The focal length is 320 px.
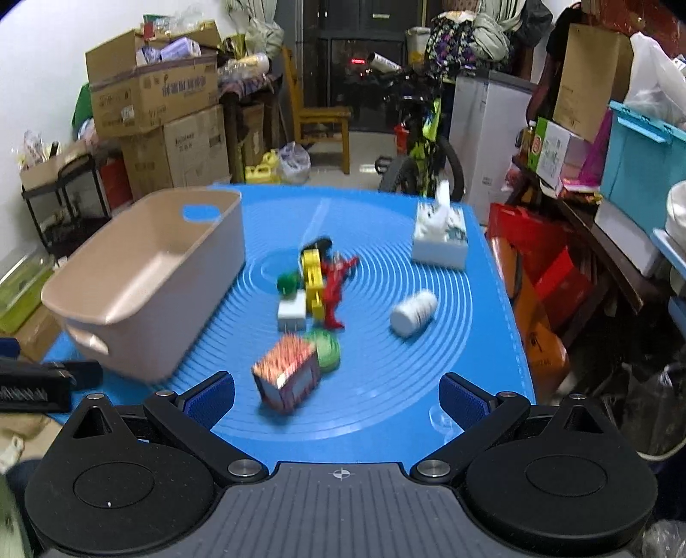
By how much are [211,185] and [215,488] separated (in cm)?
134.8

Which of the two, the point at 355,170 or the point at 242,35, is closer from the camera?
the point at 242,35

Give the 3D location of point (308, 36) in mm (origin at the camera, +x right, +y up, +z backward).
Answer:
(-274, 2211, -1987)

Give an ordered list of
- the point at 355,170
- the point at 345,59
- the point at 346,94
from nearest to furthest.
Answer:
the point at 355,170, the point at 345,59, the point at 346,94

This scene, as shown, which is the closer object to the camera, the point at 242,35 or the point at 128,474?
the point at 128,474

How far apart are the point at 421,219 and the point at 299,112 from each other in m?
1.720

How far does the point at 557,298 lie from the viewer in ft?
2.625

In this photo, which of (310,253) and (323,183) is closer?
(310,253)

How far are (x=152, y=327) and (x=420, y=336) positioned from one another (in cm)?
30.9

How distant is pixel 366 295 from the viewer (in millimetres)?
449

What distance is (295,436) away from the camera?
292 millimetres

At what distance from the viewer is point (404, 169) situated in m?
0.841

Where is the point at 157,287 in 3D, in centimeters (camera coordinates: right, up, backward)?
(-17.9, 1.4, -27.5)

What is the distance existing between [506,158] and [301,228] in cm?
123.6

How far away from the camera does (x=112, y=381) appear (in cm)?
32.1

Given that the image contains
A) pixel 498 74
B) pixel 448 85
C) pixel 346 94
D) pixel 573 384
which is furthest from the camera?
pixel 346 94

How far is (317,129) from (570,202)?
1.875 meters

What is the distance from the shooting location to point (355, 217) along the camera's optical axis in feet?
2.041

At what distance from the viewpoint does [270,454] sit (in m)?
0.275

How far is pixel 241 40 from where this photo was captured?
1372mm

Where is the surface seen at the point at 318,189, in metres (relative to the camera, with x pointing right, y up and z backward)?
(-0.054, 0.267, -0.731)

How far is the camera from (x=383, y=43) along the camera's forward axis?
91.72 inches

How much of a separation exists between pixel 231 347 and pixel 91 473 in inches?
13.56
